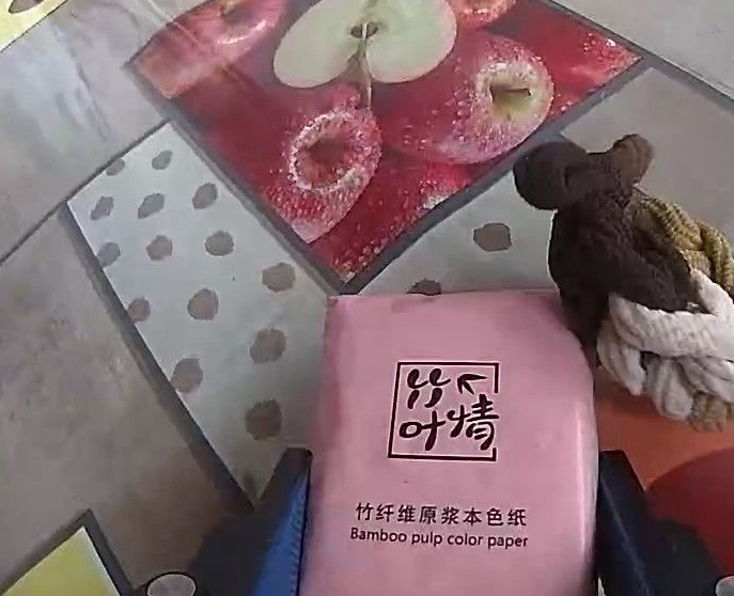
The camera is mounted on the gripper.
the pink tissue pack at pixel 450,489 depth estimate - 10.0 cm
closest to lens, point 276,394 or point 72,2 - point 276,394
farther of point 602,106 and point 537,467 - point 602,106
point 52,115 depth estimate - 24.2 cm
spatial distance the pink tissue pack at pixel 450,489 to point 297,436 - 5.2 cm
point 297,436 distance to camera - 14.4 cm
